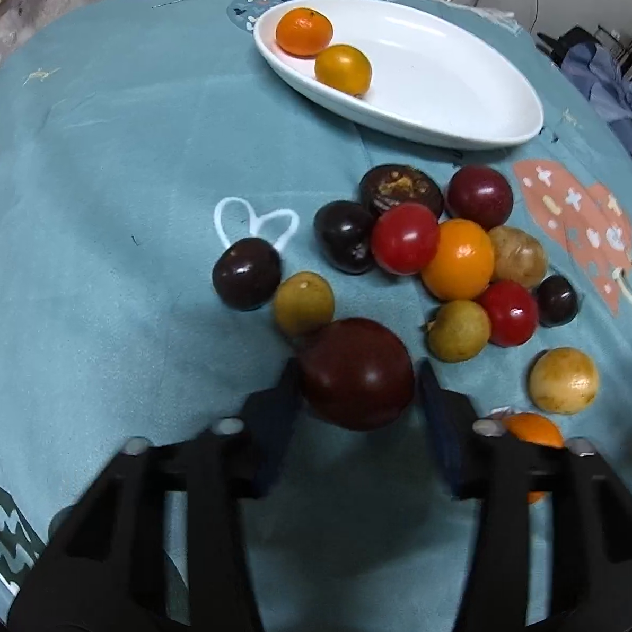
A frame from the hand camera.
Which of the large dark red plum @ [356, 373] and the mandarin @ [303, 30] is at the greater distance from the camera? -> The mandarin.
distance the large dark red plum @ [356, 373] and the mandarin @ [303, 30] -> 24.1cm.
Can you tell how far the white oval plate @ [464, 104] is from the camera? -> 23.8cm.
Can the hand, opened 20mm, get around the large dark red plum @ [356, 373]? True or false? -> False.
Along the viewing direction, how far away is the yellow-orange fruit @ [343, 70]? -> 17.4cm.
